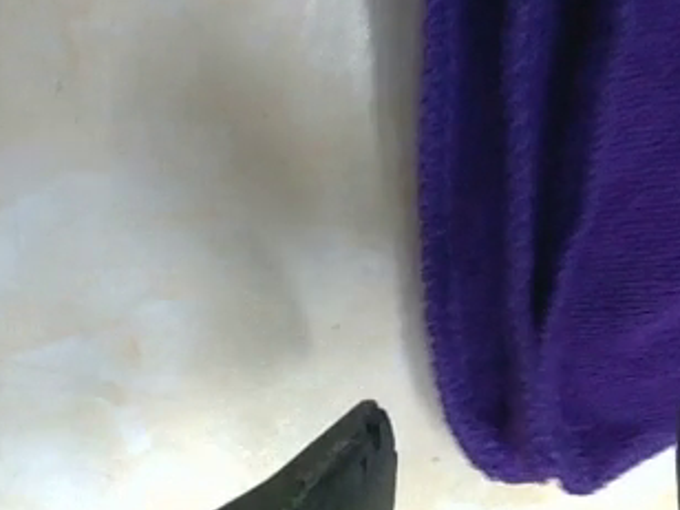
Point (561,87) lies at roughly 148 mm from the camera.
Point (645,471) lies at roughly 203 mm from the camera.
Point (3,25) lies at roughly 128 mm from the camera.
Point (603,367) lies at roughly 172 mm from the camera.
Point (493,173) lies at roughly 148 mm from the camera.
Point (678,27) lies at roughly 149 mm from the camera.
